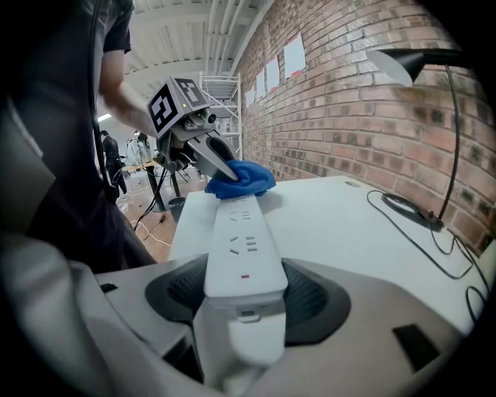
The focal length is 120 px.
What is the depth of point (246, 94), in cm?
128.9
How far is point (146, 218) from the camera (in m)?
1.341
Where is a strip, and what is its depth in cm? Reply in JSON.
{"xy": [241, 249], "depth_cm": 10.5}
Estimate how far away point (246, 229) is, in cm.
12.4
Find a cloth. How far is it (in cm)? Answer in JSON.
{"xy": [241, 181], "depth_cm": 18.8}
